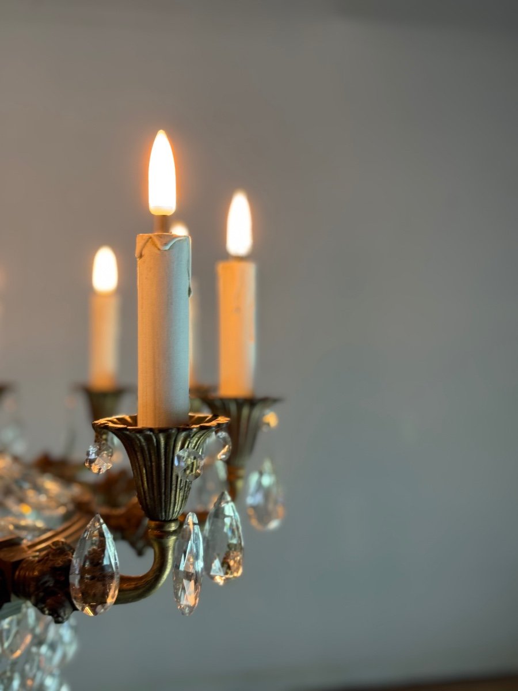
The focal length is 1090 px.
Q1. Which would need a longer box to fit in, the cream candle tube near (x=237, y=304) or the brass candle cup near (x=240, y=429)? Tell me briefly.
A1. That would be the cream candle tube.

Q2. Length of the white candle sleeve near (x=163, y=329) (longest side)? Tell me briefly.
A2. I'd guess 96 mm.

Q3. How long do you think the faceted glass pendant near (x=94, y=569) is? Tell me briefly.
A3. around 50 mm

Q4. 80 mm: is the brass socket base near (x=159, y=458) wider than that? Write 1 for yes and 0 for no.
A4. 0

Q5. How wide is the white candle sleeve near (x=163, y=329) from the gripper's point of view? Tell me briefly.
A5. I'd put it at 25 mm.

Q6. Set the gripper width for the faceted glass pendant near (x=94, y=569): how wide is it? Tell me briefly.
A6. About 24 mm.

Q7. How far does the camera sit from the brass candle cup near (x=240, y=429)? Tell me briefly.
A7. Maybe 670 mm.

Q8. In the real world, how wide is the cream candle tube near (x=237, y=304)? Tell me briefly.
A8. I'd put it at 21 mm.

